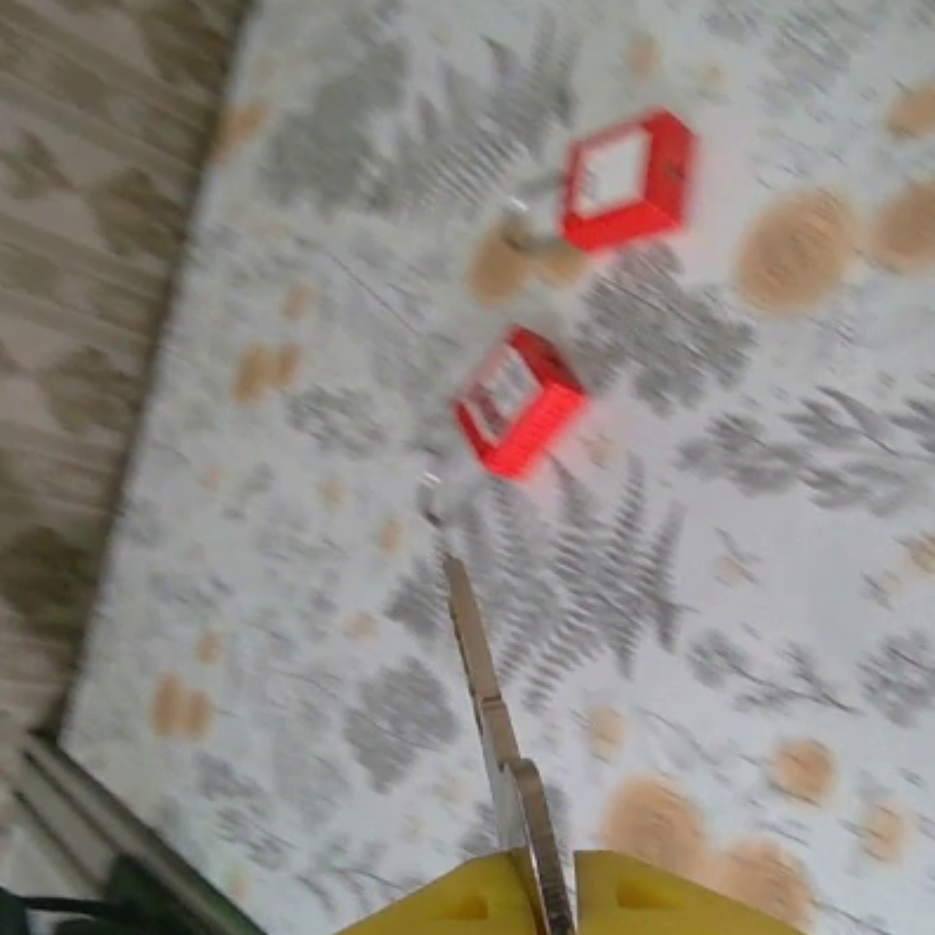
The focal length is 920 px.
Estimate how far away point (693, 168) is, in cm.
33.3
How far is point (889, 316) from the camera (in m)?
0.268
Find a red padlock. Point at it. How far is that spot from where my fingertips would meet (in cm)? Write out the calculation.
Where the fingertips would meet: pixel (548, 905), depth ≈ 9.3 cm
Red padlock: pixel (521, 396), depth ≈ 34.4 cm
Ahead = object depth - fingertip depth = 34.4 - 9.3 = 25.1 cm
Right of the fingertips ≈ -0.7 cm
Down from the fingertips ≈ -9.5 cm
Straight-line distance = √(ahead² + right² + down²) = √(25.1² + (-0.7)² + (-9.5)²) = 26.8 cm
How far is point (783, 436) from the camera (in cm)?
28.6
